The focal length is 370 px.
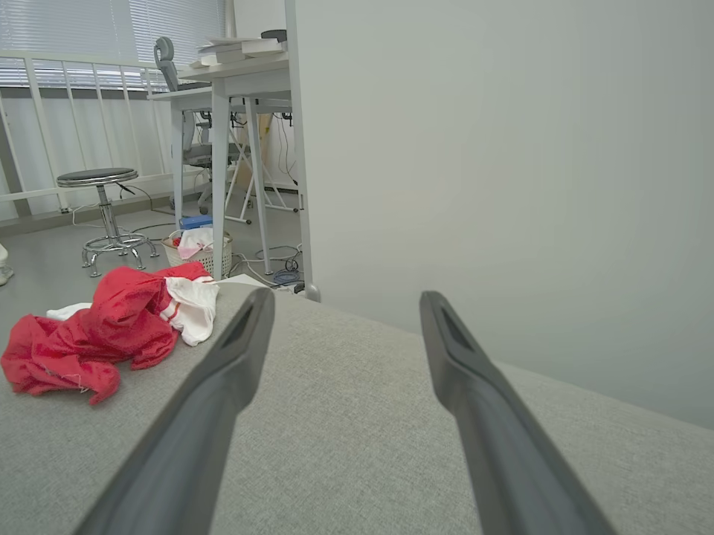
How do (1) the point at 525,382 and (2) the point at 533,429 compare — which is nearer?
(2) the point at 533,429

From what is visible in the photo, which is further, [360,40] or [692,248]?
[360,40]

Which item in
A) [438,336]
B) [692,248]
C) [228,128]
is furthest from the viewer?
[228,128]

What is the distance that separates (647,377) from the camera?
0.512 m

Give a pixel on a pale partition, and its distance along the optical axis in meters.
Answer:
(529,186), 0.524 meters

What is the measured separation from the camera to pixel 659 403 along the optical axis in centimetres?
51.3

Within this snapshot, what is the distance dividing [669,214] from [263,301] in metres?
0.529

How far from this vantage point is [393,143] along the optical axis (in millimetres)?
623

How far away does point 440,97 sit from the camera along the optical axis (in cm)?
55.5

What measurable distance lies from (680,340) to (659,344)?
23 mm

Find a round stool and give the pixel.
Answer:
[97,177]

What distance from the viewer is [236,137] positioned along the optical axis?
2686mm

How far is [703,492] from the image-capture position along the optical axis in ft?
0.791

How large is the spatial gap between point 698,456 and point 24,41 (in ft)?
11.030

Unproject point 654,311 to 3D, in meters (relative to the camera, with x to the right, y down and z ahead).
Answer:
(0.383, 0.057, 0.485)

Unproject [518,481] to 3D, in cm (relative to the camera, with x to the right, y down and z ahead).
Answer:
(2.6, 3.4, 5.9)

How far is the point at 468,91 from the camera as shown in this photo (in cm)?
52.9

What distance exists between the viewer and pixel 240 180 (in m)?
2.793

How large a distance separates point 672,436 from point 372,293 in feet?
1.709

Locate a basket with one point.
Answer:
[204, 256]
